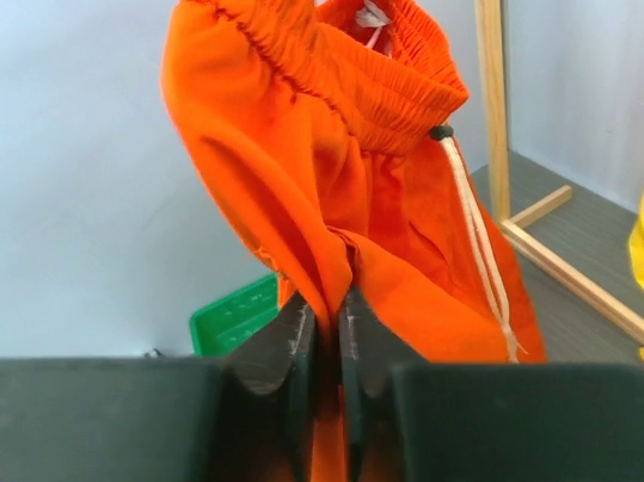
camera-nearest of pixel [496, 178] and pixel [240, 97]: pixel [240, 97]
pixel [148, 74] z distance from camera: 556 mm
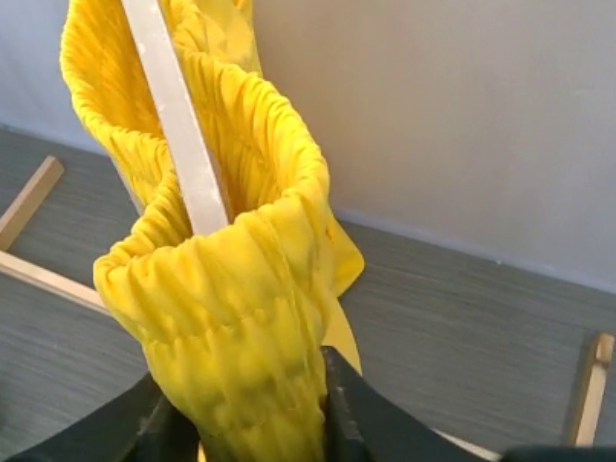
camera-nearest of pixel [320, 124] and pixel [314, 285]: pixel [314, 285]
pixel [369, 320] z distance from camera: 560 mm
